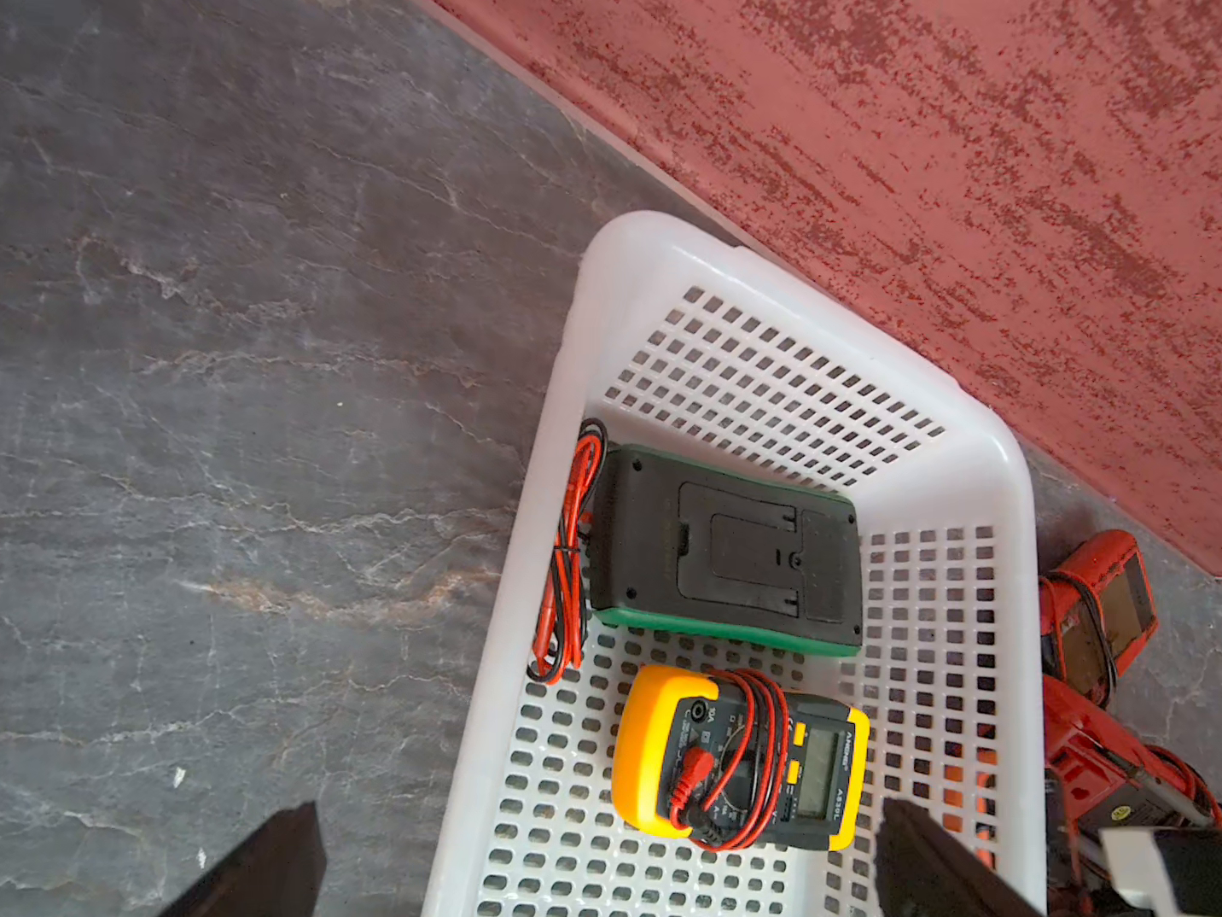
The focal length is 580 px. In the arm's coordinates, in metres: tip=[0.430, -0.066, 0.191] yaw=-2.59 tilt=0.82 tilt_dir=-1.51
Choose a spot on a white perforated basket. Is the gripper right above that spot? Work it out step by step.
White perforated basket: at (559, 443)
Spot straight below the gripper: (479, 763)
Offset right in the picture: about 0.022 m
Offset up in the picture: about 0.090 m
Picture right, in the arm's axes = (cos(yaw), sin(yaw)) = (cos(-2.59), sin(-2.59)) = (-0.852, -0.524)
Picture up, in the arm's axes = (-sin(yaw), cos(yaw)) = (0.524, -0.852)
Move = offset right * picture right + offset up * picture up = 0.022 * (-0.852, -0.524) + 0.090 * (0.524, -0.852) = (0.028, -0.088) m
New position = tip + move = (0.430, -0.066) + (0.028, -0.088) = (0.458, -0.154) m
Distance to move = sqrt(0.028^2 + (-0.088)^2) = 0.092 m
Lined up (within 0.02 m)? 0.092 >= 0.02, so no
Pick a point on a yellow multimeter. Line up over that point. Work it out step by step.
Yellow multimeter: at (741, 766)
Spot straight below the gripper: (479, 763)
Offset right in the picture: about 0.131 m
Offset up in the picture: about -0.018 m
Picture right, in the arm's axes = (cos(yaw), sin(yaw)) = (cos(-2.59), sin(-2.59)) = (-0.852, -0.524)
Picture up, in the arm's axes = (-sin(yaw), cos(yaw)) = (0.524, -0.852)
Move = offset right * picture right + offset up * picture up = 0.131 * (-0.852, -0.524) + (-0.018) * (0.524, -0.852) = (-0.121, -0.053) m
New position = tip + move = (0.430, -0.066) + (-0.121, -0.053) = (0.309, -0.119) m
Distance to move = sqrt((-0.121)^2 + (-0.053)^2) = 0.132 m
Lined up already (within 0.02 m)? 0.132 >= 0.02, so no
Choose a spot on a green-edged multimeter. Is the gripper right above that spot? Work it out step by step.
Green-edged multimeter: at (729, 549)
Spot straight below the gripper: (479, 763)
Offset right in the picture: about 0.139 m
Offset up in the picture: about 0.073 m
Picture right, in the arm's axes = (cos(yaw), sin(yaw)) = (cos(-2.59), sin(-2.59)) = (-0.852, -0.524)
Picture up, in the arm's axes = (-sin(yaw), cos(yaw)) = (0.524, -0.852)
Move = offset right * picture right + offset up * picture up = 0.139 * (-0.852, -0.524) + 0.073 * (0.524, -0.852) = (-0.080, -0.135) m
New position = tip + move = (0.430, -0.066) + (-0.080, -0.135) = (0.350, -0.201) m
Distance to move = sqrt((-0.080)^2 + (-0.135)^2) = 0.157 m
Lined up (within 0.02 m)? 0.157 >= 0.02, so no
